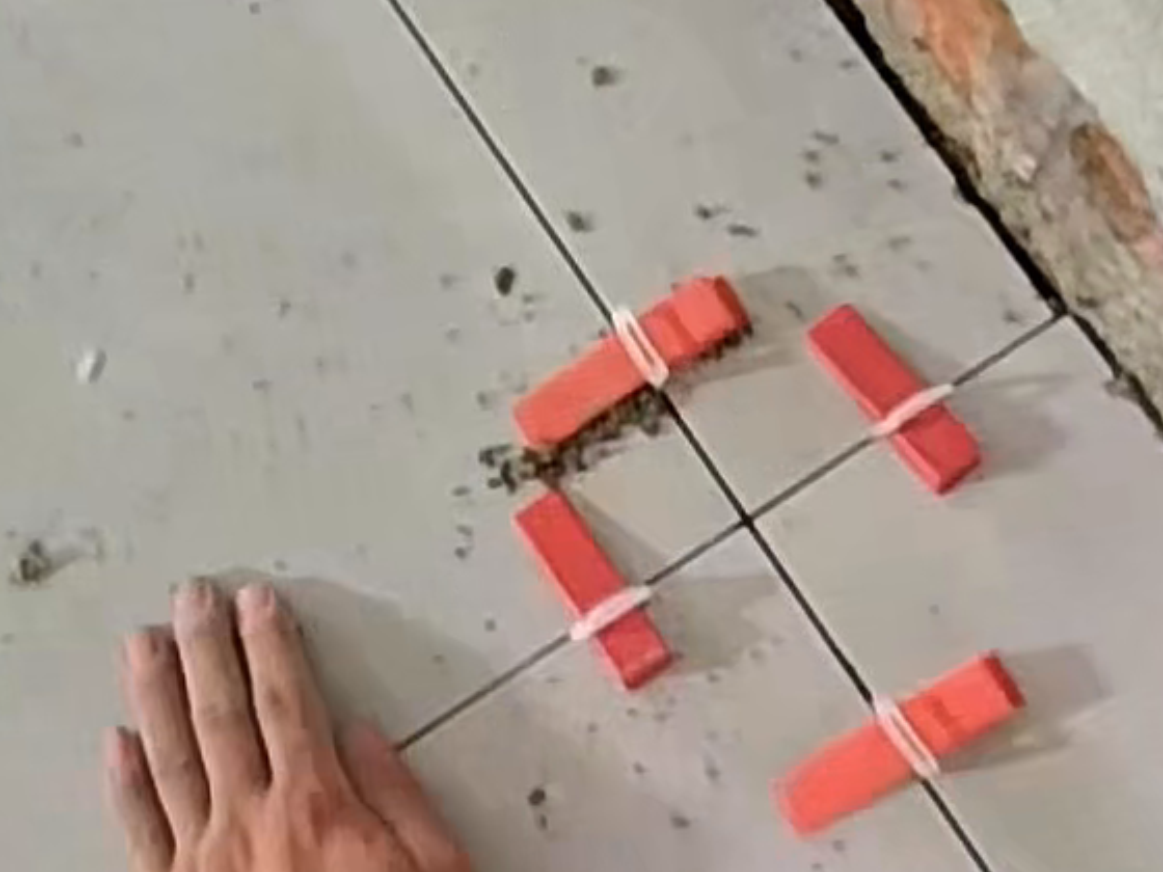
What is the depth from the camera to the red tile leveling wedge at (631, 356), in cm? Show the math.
Opposite edges: (515, 430), (738, 295)
Physical span across the view ≈ 9.1 cm
Span in pixels = √((738 - 515)² + (430 - 295)²) = 261 px
Focal length ≈ 1540 px
Depth = focal length × physical span / span in pixels = 1540 × 9.1 / 261 = 53.7 cm
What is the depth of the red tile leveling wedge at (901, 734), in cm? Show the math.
Opposite edges: (780, 808), (1017, 683)
Physical span across the view ≈ 9.0 cm
Span in pixels = √((1017 - 780)² + (808 - 683)²) = 268 px
Depth = focal length × physical span / span in pixels = 1540 × 9.0 / 268 = 51.7 cm
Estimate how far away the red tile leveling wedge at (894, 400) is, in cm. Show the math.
Opposite edges: (828, 311), (969, 479)
Physical span across the view ≈ 7.6 cm
Span in pixels = √((969 - 828)² + (479 - 311)²) = 219 px
Depth = focal length × physical span / span in pixels = 1540 × 7.6 / 219 = 53.4 cm
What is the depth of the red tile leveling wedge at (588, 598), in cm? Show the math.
Opposite edges: (520, 506), (660, 676)
Physical span across the view ≈ 7.5 cm
Span in pixels = √((660 - 520)² + (676 - 506)²) = 220 px
Depth = focal length × physical span / span in pixels = 1540 × 7.5 / 220 = 52.5 cm
